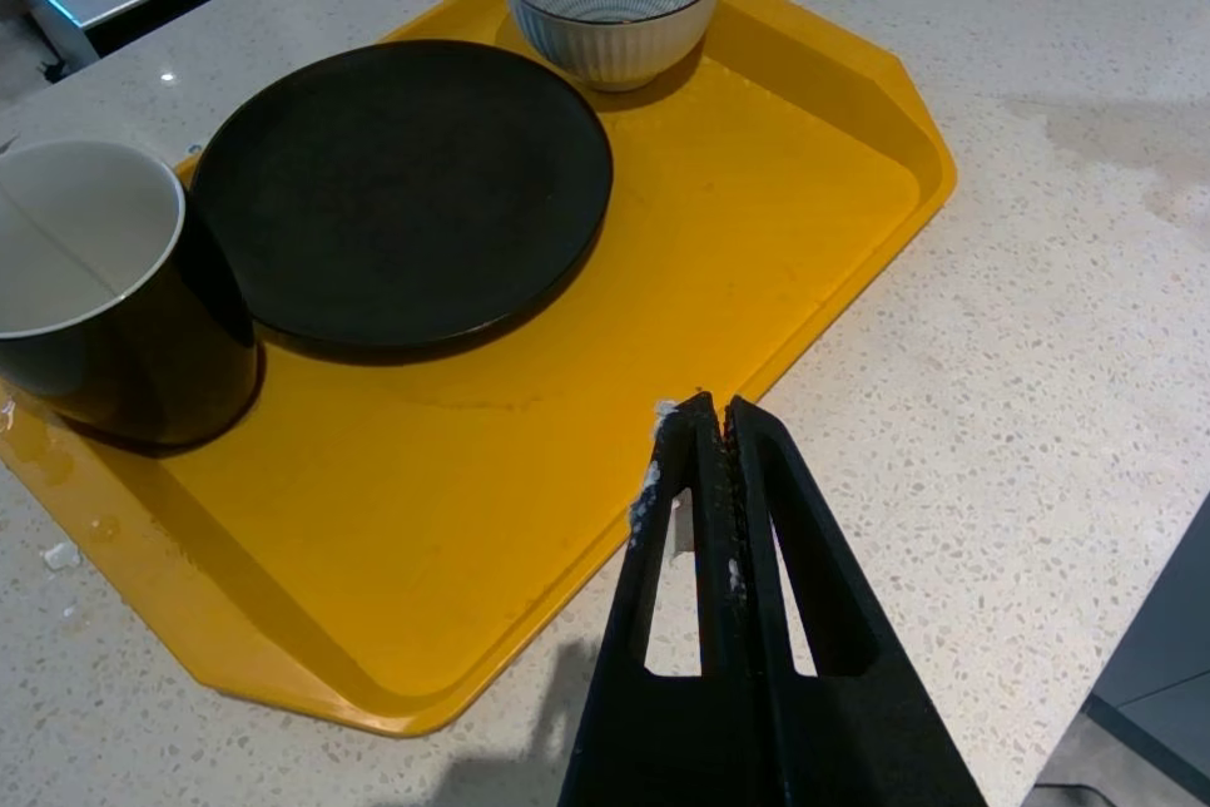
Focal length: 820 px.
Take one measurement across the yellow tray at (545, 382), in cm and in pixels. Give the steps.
Physical size ~ 40.5 cm
Opposite edges: (124, 599), (956, 172)
Size in pixels = sqrt((956 - 124)**2 + (599 - 172)**2) = 935 px
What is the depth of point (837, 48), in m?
0.424
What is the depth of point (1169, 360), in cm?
36.8
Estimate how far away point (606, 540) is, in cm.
31.1
